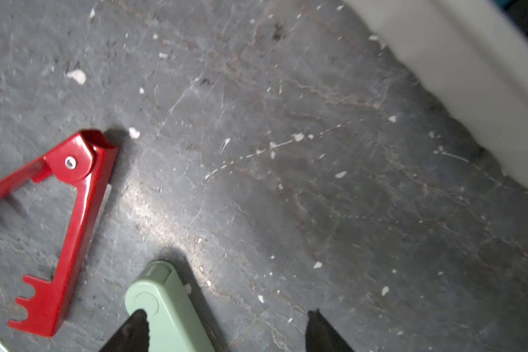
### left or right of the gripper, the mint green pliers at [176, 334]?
Left, no doubt.

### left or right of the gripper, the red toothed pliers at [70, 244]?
Left, no doubt.

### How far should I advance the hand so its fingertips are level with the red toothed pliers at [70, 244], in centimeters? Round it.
Around 6 centimeters to go.

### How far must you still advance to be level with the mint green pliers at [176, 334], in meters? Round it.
It's 0.04 meters.

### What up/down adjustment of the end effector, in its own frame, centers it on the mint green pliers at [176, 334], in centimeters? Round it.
Move the gripper 6 centimeters down.

